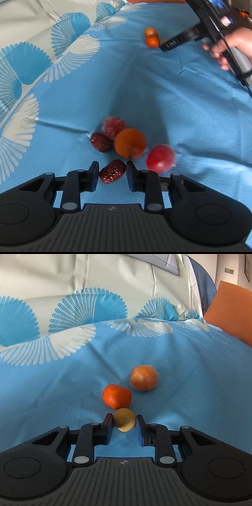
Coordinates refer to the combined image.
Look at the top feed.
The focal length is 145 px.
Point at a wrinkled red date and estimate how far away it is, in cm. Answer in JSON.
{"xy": [112, 171], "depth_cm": 13.7}
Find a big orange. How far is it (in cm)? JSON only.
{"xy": [129, 143], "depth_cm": 14.6}
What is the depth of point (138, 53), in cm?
28.8
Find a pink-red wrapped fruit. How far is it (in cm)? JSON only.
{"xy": [113, 126], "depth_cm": 17.3}
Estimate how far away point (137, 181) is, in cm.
10.0
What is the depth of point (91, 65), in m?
0.308
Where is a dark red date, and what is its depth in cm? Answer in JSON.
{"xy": [100, 142], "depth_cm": 17.4}
